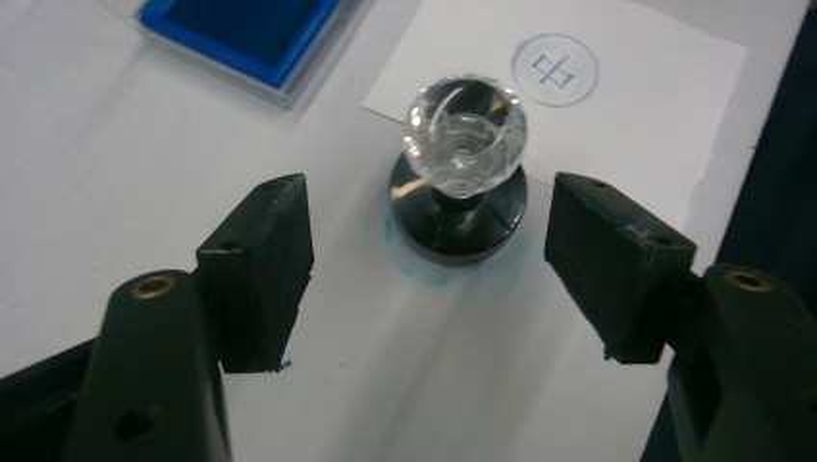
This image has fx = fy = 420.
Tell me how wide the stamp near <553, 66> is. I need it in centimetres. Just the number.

3.9

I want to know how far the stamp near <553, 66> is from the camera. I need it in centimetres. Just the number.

19.6

